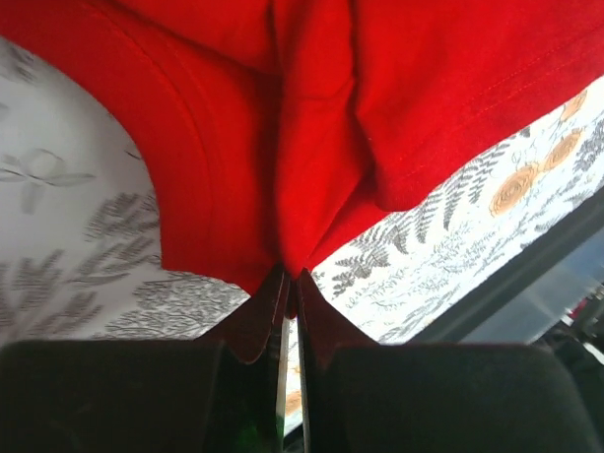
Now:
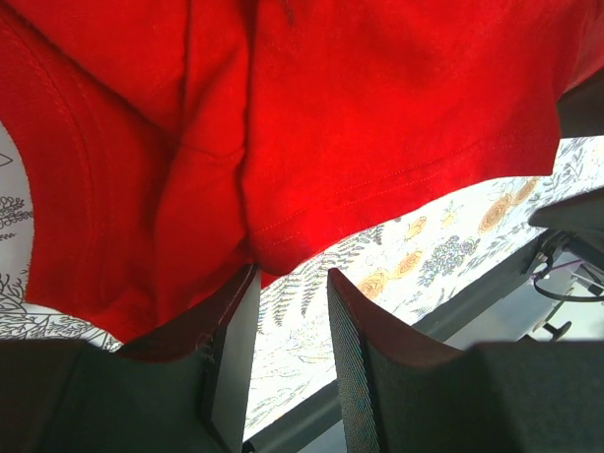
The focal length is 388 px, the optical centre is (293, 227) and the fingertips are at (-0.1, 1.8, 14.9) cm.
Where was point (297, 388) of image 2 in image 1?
[444, 296]
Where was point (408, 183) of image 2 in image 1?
[565, 63]
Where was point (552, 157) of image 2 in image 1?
out of view
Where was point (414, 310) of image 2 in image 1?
[569, 199]
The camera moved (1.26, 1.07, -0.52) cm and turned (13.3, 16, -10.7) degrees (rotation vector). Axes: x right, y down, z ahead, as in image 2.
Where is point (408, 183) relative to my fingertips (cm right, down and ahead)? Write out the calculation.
Match in image 1: (565, 63)
Lens distortion: too large to triangulate
Depth ≈ 16.6 cm
Right of the camera = (x − centre x) × depth ÷ focal length = (408 − 293) × 16.6 ÷ 388 = 4.9 cm
Down from the camera = (y − centre y) × depth ÷ focal length = (183 − 227) × 16.6 ÷ 388 = -1.9 cm
Offset = (right, down, depth) − fingertips = (4.9, -1.9, 16.6) − (-0.1, 1.8, 14.9) = (5.0, -3.7, 1.7) cm
Would closing now pinch that exact spot? no
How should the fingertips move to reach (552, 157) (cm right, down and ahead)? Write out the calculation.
Match in image 1: out of view, so can't triangulate
Depth ≈ 18.1 cm
Right of the camera = (x − centre x) × depth ÷ focal length = (552 − 293) × 18.1 ÷ 388 = 12.1 cm
Down from the camera = (y − centre y) × depth ÷ focal length = (157 − 227) × 18.1 ÷ 388 = -3.3 cm
Offset = (right, down, depth) − fingertips = (12.1, -3.3, 18.1) − (-0.1, 1.8, 14.9) = (12.2, -5.1, 3.2) cm
Would closing now pinch that exact spot? no
